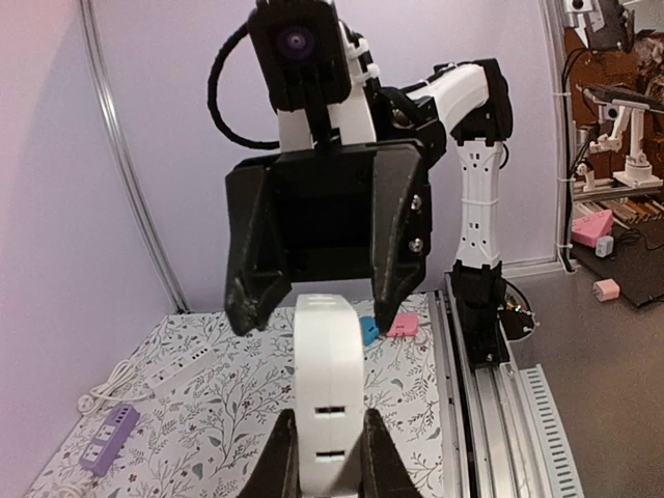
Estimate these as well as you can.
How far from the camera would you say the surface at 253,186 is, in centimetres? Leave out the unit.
15.3

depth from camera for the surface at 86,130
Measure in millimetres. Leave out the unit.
698

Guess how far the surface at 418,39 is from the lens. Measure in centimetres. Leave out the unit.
59.3

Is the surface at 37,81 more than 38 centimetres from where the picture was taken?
Yes

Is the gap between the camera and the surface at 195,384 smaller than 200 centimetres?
Yes

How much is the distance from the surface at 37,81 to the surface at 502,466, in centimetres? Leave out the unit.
109.0

